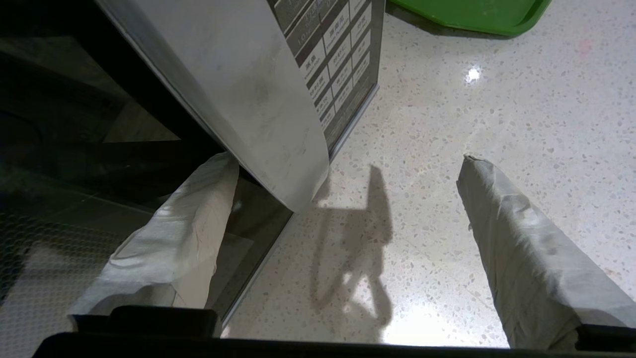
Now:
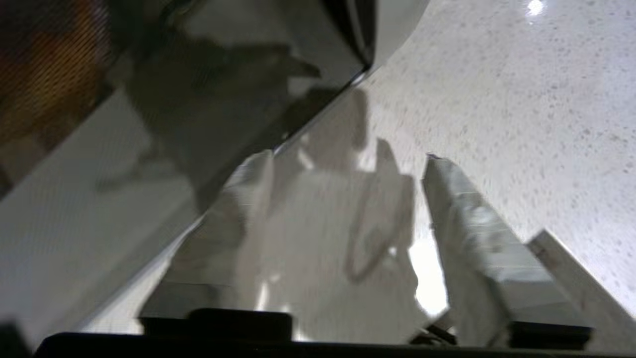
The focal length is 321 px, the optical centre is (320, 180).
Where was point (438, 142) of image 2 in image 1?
[468, 309]
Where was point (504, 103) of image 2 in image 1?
hidden
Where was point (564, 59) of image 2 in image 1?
[564, 209]
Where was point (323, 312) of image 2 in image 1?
out of view
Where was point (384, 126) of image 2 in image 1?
[409, 298]
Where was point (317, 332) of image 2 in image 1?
out of view
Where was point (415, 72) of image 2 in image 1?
[428, 237]
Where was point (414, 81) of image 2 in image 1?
[429, 247]
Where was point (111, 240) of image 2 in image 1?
out of view
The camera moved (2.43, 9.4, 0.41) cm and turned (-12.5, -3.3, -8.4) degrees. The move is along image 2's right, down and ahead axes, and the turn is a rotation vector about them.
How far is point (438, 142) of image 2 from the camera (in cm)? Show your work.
In image 1: (468, 309)
Lens distortion: small
With the camera's turn undone = (468, 309) rotated by (12.5, 3.3, 8.4) degrees = (465, 256)
Shift in y = 256 - 142 = 114 px
Pixels from centre = 256 - 180 = 76 px
Depth = (focal length * move down - pixels from centre * move ahead) / shift = (321 * 9.4 - 76 * 0.41) / 114 = (3017.4 - 31.16) / 114 = 2986.24 / 114 = 26.2 cm
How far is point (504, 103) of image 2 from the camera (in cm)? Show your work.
In image 1: hidden, so can't triangulate
Depth by eye ~ 25.4 cm
